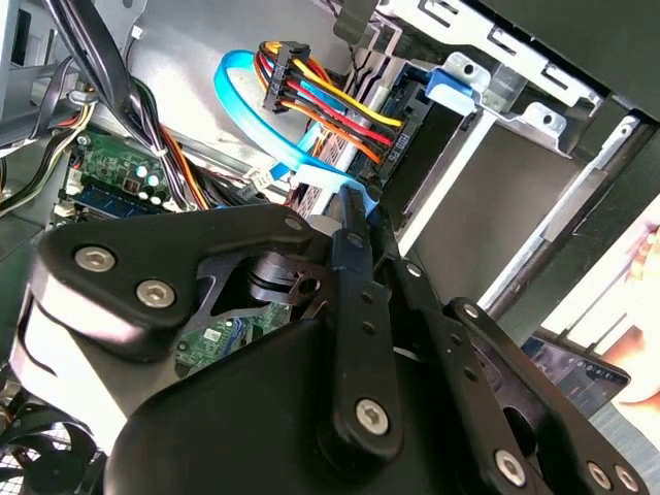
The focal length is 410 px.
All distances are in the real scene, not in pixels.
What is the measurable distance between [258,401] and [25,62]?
301 millimetres

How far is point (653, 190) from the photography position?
0.14 m

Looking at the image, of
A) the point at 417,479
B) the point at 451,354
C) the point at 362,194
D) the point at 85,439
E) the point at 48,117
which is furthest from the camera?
the point at 85,439

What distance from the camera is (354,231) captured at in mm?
126

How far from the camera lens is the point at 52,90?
0.20m

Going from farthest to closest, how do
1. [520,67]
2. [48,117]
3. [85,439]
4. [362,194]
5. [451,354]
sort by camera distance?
[85,439]
[48,117]
[362,194]
[520,67]
[451,354]

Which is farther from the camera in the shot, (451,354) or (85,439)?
(85,439)

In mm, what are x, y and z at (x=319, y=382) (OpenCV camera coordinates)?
(-2, 25, 74)

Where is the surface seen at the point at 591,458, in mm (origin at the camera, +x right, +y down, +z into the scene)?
(52, 42, 80)

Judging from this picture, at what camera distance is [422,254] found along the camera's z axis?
289 millimetres

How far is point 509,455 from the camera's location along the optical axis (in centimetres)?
6.7

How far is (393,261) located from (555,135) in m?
0.08

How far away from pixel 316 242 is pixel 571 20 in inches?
3.93

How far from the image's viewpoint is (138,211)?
288 mm

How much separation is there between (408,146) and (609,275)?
323 mm

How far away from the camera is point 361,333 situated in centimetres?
8.1

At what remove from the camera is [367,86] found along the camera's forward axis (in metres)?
0.19

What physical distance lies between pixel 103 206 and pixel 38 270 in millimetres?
236

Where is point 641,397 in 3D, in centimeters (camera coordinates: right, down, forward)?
(34.4, 16.8, 44.3)

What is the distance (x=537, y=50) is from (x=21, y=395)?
0.43 m

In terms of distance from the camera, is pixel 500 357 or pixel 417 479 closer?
pixel 417 479

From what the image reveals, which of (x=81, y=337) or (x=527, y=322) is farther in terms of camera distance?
(x=527, y=322)

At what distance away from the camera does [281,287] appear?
11.3 centimetres
